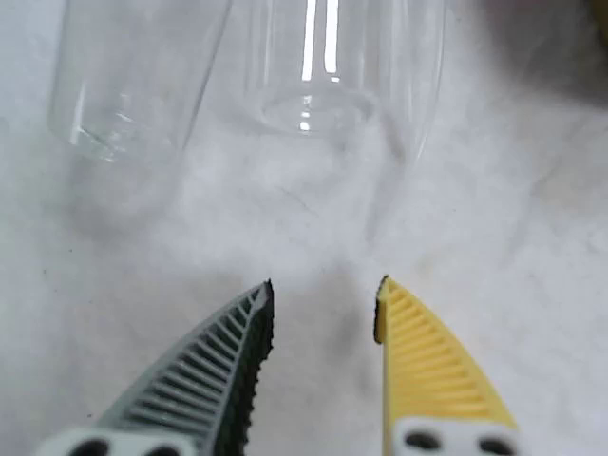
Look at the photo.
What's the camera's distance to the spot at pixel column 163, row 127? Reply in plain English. In camera coordinates, the spot at pixel column 163, row 127 has a depth of 18.5 centimeters.
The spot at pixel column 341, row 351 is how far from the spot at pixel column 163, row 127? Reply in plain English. From the spot at pixel column 163, row 127 to the spot at pixel column 341, row 351 it is 11.9 centimeters.
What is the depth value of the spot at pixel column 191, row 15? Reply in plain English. Relative to the camera, the spot at pixel column 191, row 15 sits at a depth of 18.6 centimeters.
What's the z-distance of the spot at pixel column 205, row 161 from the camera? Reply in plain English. The spot at pixel column 205, row 161 is at a depth of 18.1 centimeters.
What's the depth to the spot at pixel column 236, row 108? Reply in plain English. The depth of the spot at pixel column 236, row 108 is 18.0 centimeters.
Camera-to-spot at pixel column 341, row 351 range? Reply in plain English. The spot at pixel column 341, row 351 lies at roughly 16.3 centimeters from the camera.
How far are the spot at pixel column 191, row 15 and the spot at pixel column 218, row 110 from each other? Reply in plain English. The real-world distance between the spot at pixel column 191, row 15 and the spot at pixel column 218, row 110 is approximately 4.5 centimeters.
